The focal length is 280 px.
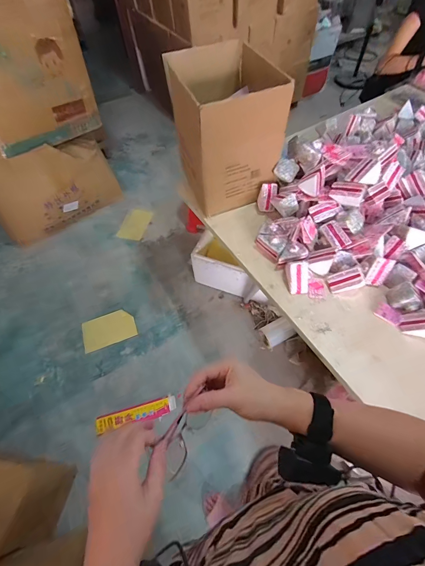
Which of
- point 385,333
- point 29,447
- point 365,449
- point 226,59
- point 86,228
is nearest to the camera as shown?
point 365,449

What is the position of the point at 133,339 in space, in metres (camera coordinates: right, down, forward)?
(-0.421, 0.299, 1.488)

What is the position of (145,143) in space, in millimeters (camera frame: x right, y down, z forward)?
(-553, -1147, 2302)

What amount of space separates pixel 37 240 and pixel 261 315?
58.67 inches

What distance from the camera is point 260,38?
1.911 m

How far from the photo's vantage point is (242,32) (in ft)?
5.944

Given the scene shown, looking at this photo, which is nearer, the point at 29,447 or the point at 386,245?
the point at 386,245

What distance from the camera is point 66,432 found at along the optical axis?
122.6 centimetres

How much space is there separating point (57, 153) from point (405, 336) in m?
1.814

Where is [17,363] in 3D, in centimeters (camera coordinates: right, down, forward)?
(-101.7, 42.3, 146.1)

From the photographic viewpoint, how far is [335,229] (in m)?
0.793

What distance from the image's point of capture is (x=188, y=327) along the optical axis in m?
1.440

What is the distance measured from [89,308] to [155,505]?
4.690ft

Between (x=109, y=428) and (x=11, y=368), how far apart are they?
0.660m

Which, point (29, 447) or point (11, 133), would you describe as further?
point (11, 133)

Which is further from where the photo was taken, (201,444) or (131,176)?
(131,176)

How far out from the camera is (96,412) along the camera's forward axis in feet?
4.221

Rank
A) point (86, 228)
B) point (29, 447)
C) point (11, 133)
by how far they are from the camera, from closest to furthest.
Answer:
point (29, 447), point (11, 133), point (86, 228)

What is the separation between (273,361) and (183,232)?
0.994m

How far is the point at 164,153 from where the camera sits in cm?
219.9

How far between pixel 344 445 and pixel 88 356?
1367 mm

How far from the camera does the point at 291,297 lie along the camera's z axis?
769 mm

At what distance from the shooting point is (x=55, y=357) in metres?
1.462
